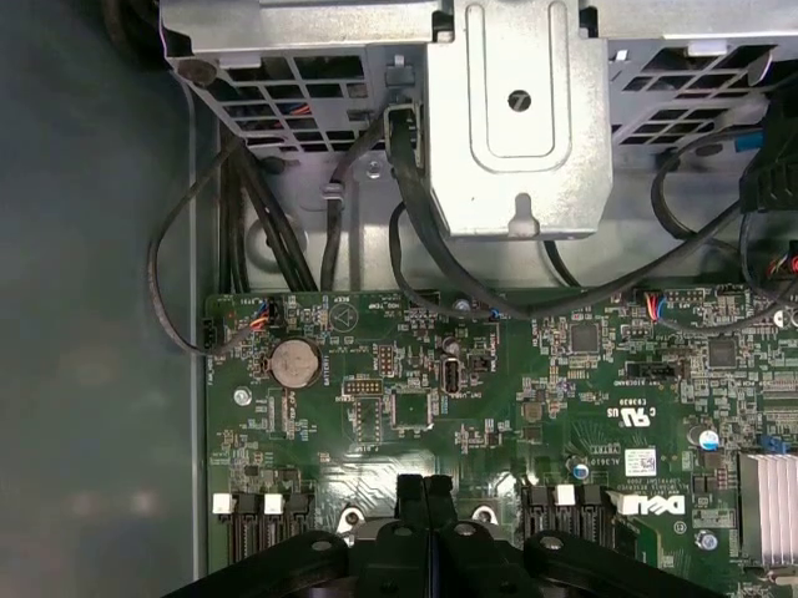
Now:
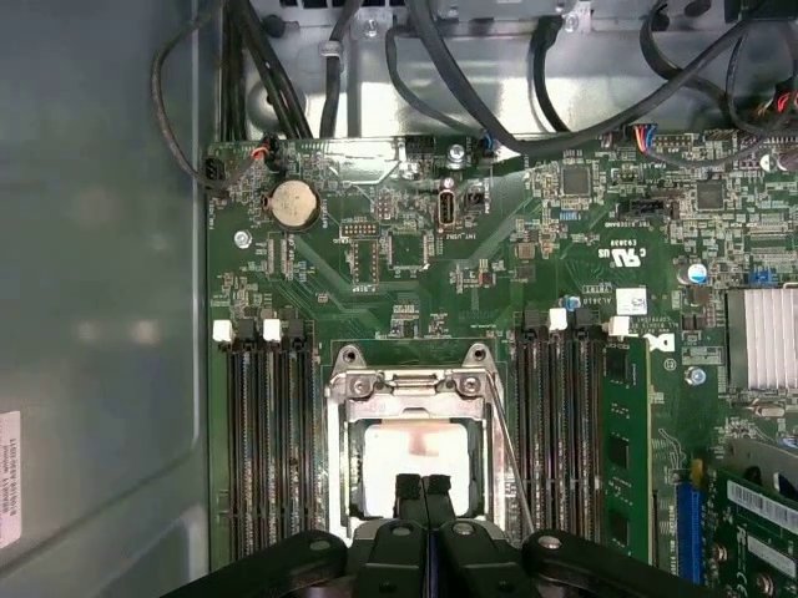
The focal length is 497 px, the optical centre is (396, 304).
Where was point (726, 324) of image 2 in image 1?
[738, 486]
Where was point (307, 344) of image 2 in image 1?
[309, 513]
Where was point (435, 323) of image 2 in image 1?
hidden
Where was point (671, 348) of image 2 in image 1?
[681, 510]
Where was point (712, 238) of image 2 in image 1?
[724, 397]
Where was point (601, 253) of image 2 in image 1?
[610, 412]
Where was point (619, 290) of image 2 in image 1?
[627, 451]
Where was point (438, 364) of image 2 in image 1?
hidden
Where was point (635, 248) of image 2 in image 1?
[644, 407]
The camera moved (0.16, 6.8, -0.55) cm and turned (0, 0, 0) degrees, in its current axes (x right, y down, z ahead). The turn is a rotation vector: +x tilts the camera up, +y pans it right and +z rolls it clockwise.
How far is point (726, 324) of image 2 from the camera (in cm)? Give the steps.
Same point in image 1: (738, 486)
Lens distortion: small
Without the rotation = (738, 486) rotated by (0, 0, 0) degrees = (738, 486)
Parallax in y = 486 - 324 = 162 px
Pixels from centre = 486 - 304 = 182 px
Depth = (focal length × move down - pixels from centre × move ahead) / parallax = (497 × 6.8 - 182 × (-0.55)) / 162 = (3379.6 - (-100.1)) / 162 = 3479.7 / 162 = 21.5 cm
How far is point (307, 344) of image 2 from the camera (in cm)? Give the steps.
Same point in image 1: (309, 513)
Lens distortion: small
Without the rotation = (309, 513) rotated by (0, 0, 0) degrees = (309, 513)
Parallax in y = 513 - 344 = 169 px
Pixels from centre = 513 - 304 = 209 px
Depth = (focal length × move down - pixels from centre × move ahead) / parallax = (497 × 6.8 - 209 × (-0.55)) / 169 = (3379.6 - (-114.95)) / 169 = 3494.55 / 169 = 20.7 cm
